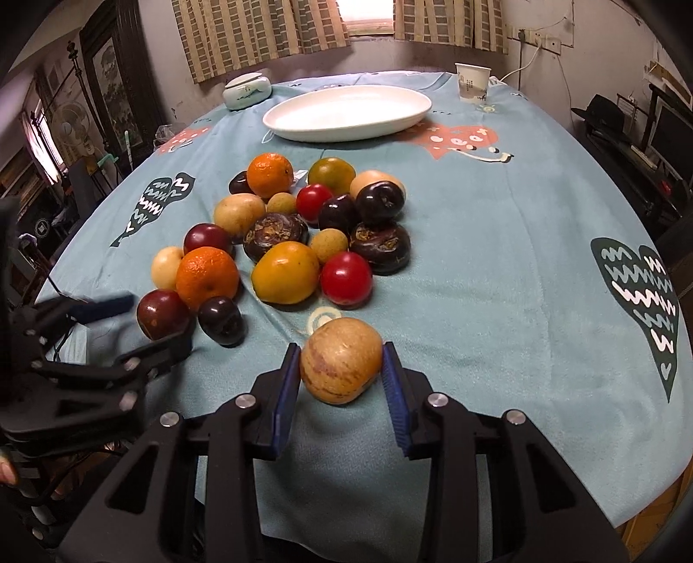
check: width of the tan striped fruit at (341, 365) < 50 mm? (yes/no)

yes

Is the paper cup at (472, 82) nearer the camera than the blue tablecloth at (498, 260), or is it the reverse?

the blue tablecloth

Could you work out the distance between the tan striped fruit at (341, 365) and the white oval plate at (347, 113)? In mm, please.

416 mm

